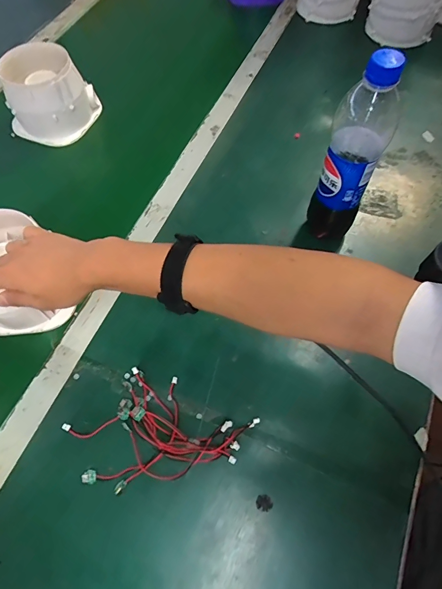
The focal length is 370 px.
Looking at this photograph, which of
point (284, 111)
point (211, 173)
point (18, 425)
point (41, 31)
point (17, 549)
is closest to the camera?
point (17, 549)

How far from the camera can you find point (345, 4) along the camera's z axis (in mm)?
675

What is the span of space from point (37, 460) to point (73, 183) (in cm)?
50.9

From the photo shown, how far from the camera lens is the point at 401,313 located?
261 millimetres

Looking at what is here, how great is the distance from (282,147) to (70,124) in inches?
13.78

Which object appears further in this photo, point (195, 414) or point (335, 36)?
point (335, 36)

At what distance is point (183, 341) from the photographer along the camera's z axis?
449mm

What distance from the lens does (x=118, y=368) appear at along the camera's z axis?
442 mm

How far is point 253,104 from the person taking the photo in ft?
2.18

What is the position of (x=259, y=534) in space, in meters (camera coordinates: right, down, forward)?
(0.039, 0.242, 0.370)

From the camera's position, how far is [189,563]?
1.169 feet

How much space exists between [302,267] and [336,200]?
0.20 m

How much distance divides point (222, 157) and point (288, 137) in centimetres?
13.1

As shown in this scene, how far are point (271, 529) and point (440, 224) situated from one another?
46.5cm

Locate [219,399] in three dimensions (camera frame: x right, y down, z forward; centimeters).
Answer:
(-0.1, 12.1, 42.3)

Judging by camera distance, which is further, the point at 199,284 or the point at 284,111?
the point at 284,111

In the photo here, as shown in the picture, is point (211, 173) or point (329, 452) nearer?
point (329, 452)

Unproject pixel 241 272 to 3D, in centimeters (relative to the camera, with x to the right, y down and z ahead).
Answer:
(1.6, -1.8, 30.2)

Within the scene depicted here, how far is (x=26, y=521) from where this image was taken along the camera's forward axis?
375 millimetres

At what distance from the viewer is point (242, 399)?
429 millimetres

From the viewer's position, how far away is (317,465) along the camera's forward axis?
0.40m

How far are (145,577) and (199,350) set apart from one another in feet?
0.75

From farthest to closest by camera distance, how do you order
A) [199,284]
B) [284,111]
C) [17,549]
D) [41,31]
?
[41,31] > [284,111] > [17,549] > [199,284]
